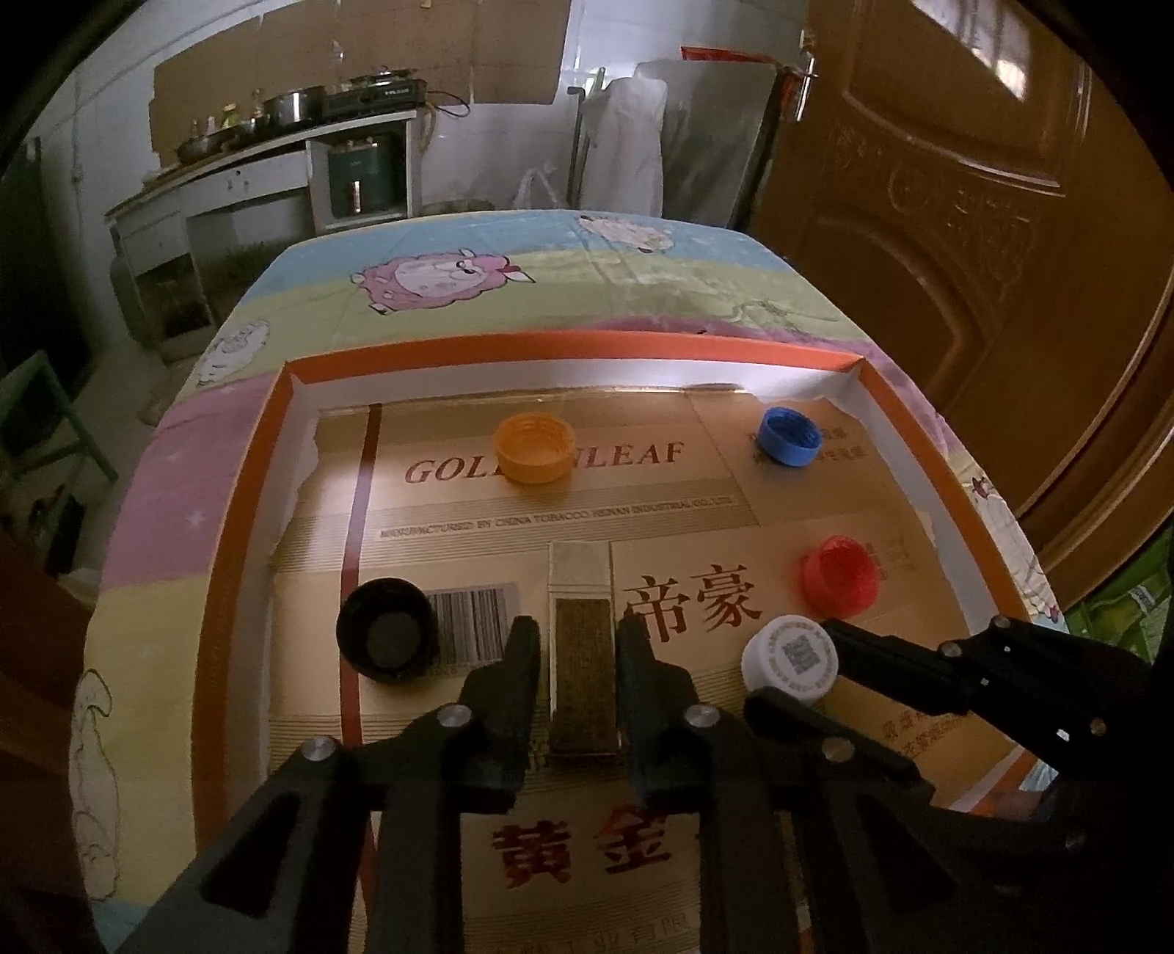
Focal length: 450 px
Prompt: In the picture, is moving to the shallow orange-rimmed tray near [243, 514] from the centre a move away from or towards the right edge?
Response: Away from.

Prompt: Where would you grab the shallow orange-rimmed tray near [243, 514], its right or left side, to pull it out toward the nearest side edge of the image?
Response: Left.

